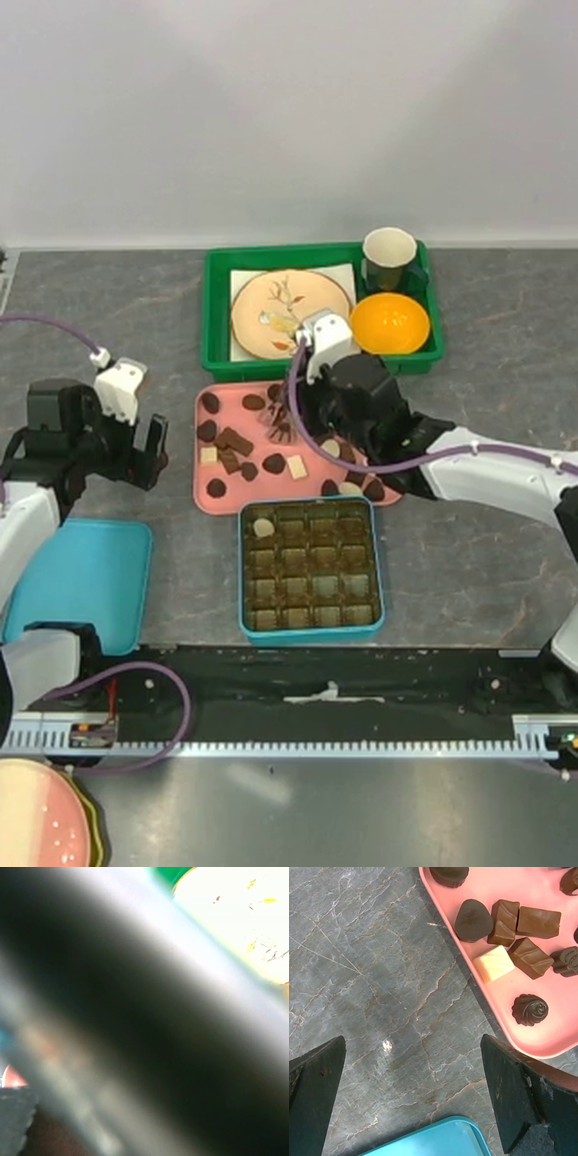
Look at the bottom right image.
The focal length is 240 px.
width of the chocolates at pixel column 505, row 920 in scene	2 centimeters
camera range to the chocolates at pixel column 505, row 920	20 centimeters
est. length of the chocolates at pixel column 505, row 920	4 centimeters
